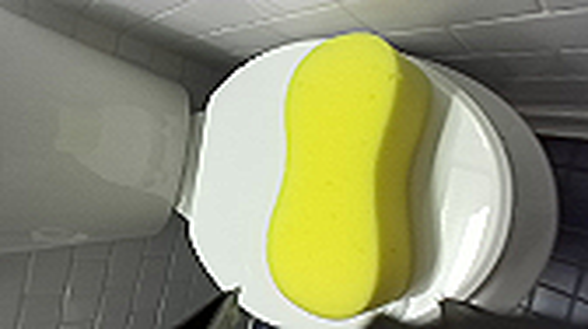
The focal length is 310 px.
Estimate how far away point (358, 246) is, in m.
0.24
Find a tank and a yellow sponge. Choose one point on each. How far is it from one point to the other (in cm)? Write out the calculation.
Tank: pixel (96, 113), depth: about 51.4 cm
Yellow sponge: pixel (341, 257), depth: about 24.4 cm
Difference in the image plane: about 39.9 cm
Depth difference = 51.4 - 24.4 = 27.0 cm
Total distance = sqrt(difference in the image plane^2 + depth difference^2) = sqrt(39.9^2 + 27.0^2) = 48.2 cm
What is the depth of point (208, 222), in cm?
49.7
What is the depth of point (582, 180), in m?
0.51
